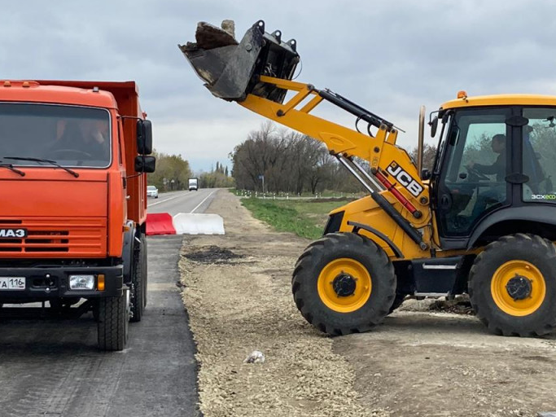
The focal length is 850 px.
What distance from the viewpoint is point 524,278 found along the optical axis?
9.18 m

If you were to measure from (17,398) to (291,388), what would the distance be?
7.46 feet

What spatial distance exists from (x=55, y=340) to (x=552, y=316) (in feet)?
18.2

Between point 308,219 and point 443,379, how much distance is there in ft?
120

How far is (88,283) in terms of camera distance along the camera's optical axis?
7929 millimetres

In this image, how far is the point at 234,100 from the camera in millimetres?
10184

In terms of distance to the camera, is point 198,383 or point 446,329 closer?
point 198,383

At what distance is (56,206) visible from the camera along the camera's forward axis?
792 cm

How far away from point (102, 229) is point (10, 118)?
153 centimetres

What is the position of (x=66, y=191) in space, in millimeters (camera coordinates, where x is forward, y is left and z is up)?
(7981, 1965, 156)

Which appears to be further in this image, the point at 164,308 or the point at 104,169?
the point at 164,308

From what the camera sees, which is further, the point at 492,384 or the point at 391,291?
the point at 391,291

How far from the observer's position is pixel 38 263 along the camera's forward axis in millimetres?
7992

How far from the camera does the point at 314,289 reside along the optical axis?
31.6 feet

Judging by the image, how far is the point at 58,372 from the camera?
314 inches

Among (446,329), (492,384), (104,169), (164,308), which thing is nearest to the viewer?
(492,384)

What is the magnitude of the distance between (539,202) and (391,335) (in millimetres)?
2236

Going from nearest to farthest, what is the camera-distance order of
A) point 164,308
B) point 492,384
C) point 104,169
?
point 492,384, point 104,169, point 164,308

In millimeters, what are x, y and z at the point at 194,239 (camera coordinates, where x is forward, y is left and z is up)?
(27067, 2657, -970)

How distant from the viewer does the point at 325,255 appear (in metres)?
9.64

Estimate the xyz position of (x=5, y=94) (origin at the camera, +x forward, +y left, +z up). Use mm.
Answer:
(8567, 2709, 1139)

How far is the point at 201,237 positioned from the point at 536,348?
20036 mm

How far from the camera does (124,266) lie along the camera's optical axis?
8.58 metres
